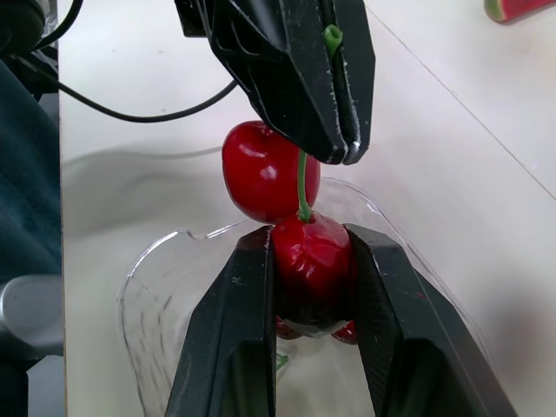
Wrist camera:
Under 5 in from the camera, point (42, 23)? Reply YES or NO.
NO
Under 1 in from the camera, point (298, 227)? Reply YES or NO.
NO
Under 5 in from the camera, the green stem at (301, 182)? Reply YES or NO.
YES
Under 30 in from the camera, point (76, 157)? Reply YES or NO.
YES
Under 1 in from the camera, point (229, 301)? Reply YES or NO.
NO
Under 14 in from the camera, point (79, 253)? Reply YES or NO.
YES
